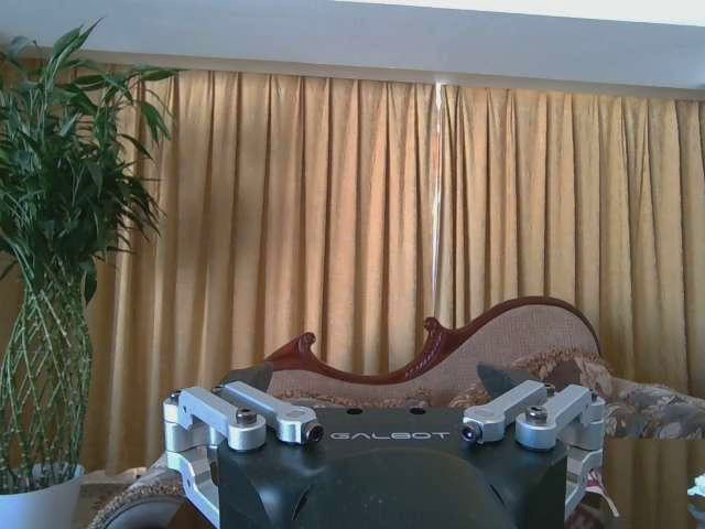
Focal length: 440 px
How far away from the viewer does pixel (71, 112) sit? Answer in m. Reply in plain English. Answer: The z-distance from the camera to pixel (71, 112) is 1.89m.
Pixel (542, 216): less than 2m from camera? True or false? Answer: false
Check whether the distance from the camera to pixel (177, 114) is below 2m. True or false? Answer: false
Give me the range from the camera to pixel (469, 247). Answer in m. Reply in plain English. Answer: The z-distance from the camera to pixel (469, 247) is 2.61m.
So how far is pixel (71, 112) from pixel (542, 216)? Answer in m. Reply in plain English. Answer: The segment joining pixel (71, 112) and pixel (542, 216) has a length of 2.54m.
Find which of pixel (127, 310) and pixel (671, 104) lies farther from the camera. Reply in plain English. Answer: Between pixel (127, 310) and pixel (671, 104), the greater distance from the camera belongs to pixel (671, 104).
